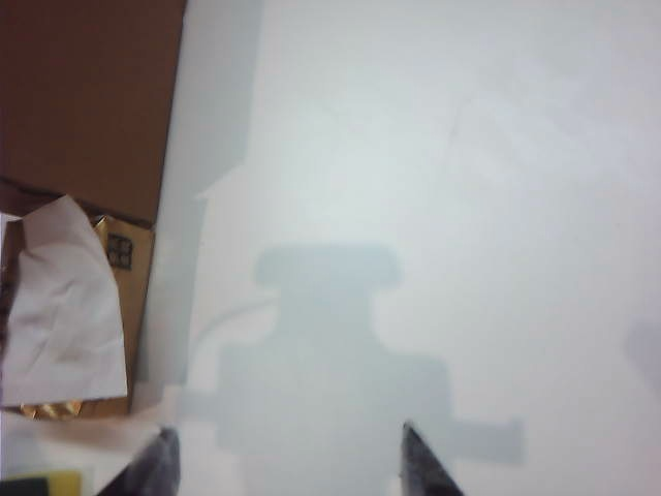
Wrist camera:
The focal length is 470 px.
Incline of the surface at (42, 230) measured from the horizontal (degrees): 25
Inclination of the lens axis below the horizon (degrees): 61
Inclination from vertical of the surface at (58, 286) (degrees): 79
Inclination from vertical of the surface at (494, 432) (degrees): 90
